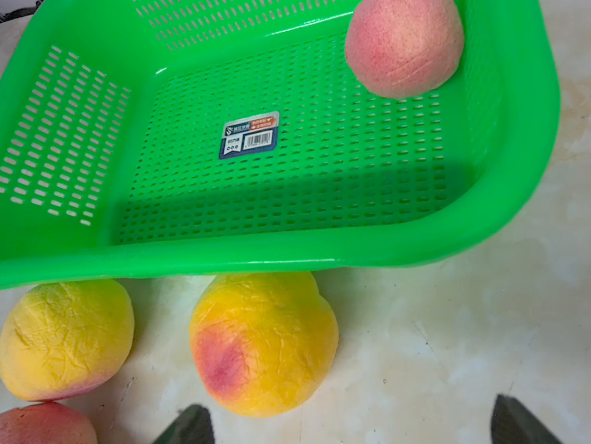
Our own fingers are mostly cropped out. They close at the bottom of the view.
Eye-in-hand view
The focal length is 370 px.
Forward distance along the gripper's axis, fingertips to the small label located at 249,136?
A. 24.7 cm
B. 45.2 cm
A
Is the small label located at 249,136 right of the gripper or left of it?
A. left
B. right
A
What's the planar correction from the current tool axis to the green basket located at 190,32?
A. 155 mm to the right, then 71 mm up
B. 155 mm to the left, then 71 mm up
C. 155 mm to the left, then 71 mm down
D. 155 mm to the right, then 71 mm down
B
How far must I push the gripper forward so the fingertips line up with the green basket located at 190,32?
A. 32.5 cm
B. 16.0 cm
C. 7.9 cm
A
